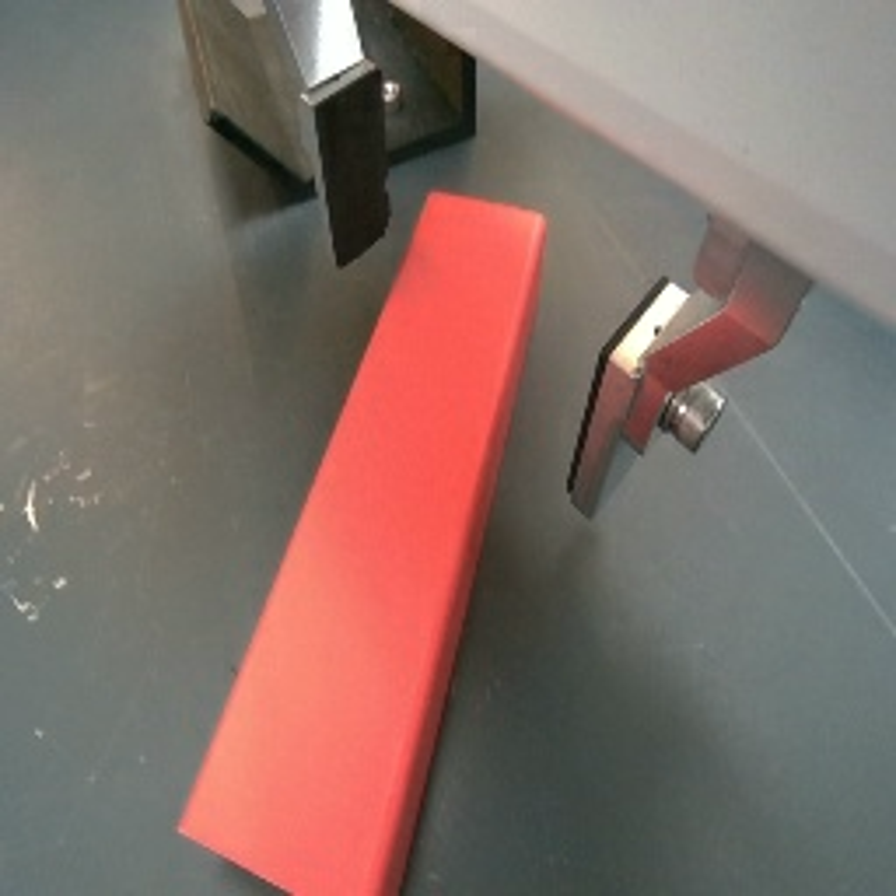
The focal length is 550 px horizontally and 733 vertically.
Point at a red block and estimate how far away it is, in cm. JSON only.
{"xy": [313, 778], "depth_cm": 10.4}
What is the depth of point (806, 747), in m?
0.125
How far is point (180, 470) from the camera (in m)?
0.169
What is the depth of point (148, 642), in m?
0.145
